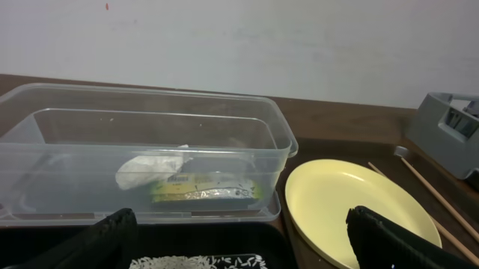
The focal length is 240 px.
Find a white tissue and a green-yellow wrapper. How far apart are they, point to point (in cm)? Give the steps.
White tissue: at (148, 171), depth ~ 24.7 cm
Green-yellow wrapper: at (209, 190), depth ~ 27.7 cm
Difference in the image plane ~ 6.4 cm
Depth difference = 27.7 - 24.7 = 3.0 cm
Total distance = sqrt(difference in the image plane**2 + depth difference**2) = sqrt(6.4**2 + 3.0**2) = 7.1 cm
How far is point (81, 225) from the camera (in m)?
0.253
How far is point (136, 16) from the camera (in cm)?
50.6
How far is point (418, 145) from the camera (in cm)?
50.8
